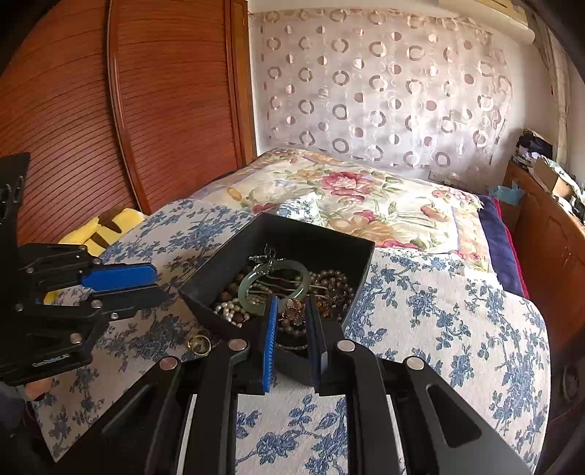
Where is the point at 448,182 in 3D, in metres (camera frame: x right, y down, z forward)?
(1.377, -0.562, 1.561)

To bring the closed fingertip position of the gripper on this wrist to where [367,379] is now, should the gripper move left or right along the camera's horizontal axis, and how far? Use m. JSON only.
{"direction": "right", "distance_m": 0.024}

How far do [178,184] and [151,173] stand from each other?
0.170 metres

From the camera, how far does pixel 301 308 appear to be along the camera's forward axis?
0.184 m

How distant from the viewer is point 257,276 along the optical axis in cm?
23.4

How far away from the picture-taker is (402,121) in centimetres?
149.9

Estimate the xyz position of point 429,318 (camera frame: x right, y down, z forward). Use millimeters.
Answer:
(140, 72, 189)

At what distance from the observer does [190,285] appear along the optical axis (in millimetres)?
176

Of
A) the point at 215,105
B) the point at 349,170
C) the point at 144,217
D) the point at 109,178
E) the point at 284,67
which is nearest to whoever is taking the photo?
the point at 144,217

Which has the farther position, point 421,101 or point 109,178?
point 421,101

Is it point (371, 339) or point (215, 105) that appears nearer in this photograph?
point (371, 339)

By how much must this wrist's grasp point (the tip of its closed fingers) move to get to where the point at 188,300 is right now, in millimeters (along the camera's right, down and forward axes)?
(-84, 7, 36)

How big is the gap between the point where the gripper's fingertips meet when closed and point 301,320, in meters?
0.062

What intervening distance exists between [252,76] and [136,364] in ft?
7.966

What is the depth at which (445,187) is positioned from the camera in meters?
1.044

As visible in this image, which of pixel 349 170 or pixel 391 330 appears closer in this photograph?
pixel 391 330

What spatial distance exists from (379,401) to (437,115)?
2.045 m

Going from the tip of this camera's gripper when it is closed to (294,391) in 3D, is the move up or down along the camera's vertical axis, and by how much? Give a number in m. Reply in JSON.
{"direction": "down", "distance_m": 0.078}

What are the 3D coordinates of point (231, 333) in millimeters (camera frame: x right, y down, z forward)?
(-44, 64, 155)

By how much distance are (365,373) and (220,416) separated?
47mm

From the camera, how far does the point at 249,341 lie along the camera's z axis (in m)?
0.083

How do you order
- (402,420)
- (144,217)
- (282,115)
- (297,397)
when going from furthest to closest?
1. (282,115)
2. (144,217)
3. (297,397)
4. (402,420)

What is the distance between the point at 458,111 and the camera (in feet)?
3.871

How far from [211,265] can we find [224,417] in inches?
6.33

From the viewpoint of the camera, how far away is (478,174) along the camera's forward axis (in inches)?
54.24

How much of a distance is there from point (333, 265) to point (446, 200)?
1.060m

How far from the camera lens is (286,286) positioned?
21.7 cm
